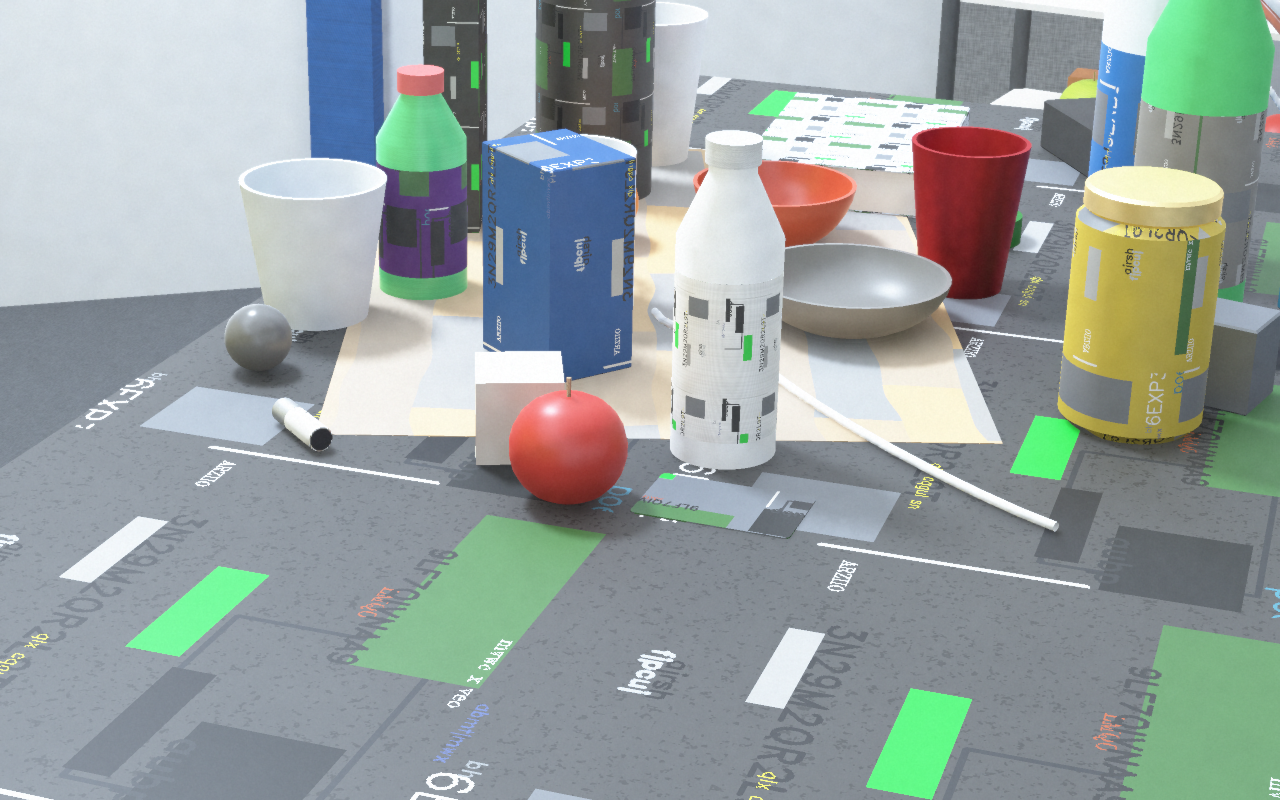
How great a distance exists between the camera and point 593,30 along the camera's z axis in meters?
1.618

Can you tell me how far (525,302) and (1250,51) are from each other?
45.7 centimetres

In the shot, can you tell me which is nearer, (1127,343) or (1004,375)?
(1127,343)

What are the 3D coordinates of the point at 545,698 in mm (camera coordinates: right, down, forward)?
(-41, 130, 984)

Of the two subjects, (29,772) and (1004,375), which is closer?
(29,772)

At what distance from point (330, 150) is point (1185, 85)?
280.8 cm

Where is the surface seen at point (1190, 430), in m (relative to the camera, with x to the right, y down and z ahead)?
(0.310, 0.017, 1.269)

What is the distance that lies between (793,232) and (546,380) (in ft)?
1.266

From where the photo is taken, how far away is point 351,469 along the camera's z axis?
121.0 cm

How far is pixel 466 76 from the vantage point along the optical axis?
5.106 feet

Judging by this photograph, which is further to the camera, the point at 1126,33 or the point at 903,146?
the point at 903,146

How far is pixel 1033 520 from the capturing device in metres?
1.161

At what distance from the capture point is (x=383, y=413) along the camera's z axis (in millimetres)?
1283

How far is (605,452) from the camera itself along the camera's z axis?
1148mm

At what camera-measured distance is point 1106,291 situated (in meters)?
1.237

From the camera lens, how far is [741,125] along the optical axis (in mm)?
1892

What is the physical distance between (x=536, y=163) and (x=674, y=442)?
0.187 meters
